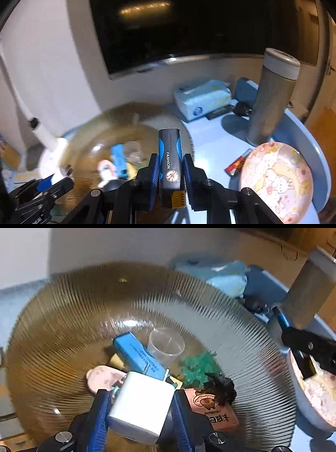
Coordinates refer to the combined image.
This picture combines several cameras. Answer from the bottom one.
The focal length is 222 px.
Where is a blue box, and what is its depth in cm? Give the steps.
Position in the image: (138, 356)
Edges: (128, 369), (147, 351)
Span in the image = sqrt((147 - 128)^2 + (369 - 351)^2) = 26 px
Real span: about 2.8 cm
Depth = focal length * real span / span in the image = 222 * 2.8 / 26 = 23.9 cm
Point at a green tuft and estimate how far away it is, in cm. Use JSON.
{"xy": [196, 367], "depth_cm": 23.7}
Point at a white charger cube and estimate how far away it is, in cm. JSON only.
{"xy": [140, 410], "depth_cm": 10.4}
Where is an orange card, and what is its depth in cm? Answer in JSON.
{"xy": [214, 412], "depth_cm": 19.1}
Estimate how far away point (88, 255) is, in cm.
29.1
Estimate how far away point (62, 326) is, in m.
0.218
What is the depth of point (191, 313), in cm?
28.9
